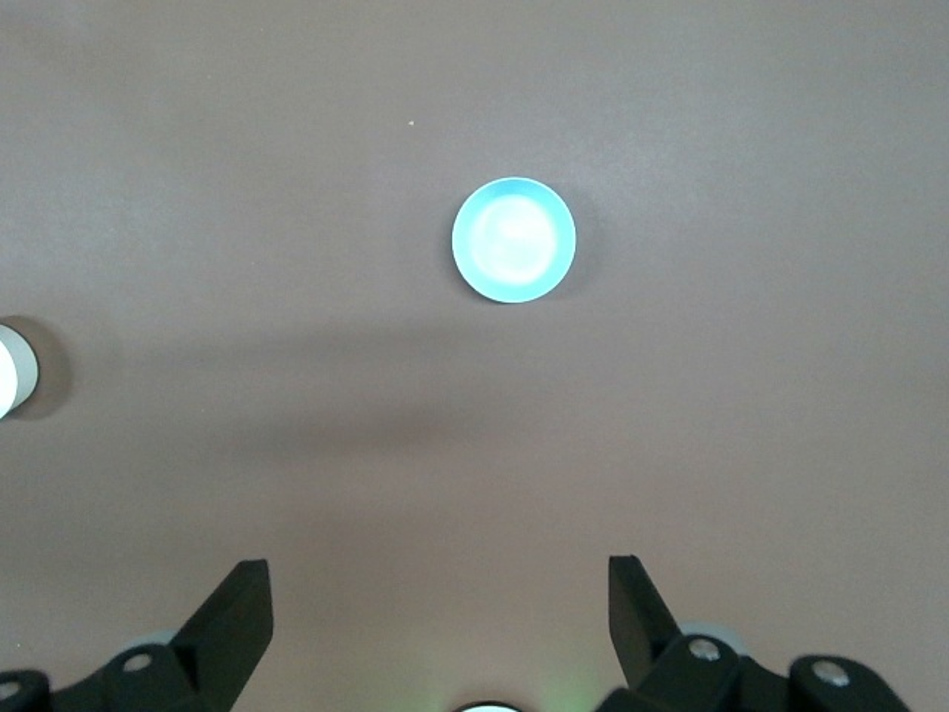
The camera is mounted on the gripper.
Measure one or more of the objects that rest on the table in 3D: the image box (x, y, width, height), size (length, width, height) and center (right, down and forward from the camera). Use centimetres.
light blue bowl: [452, 177, 123, 126]; [12.1, 12.1, 1.8]; [4.0, -11.8, 58.8] cm

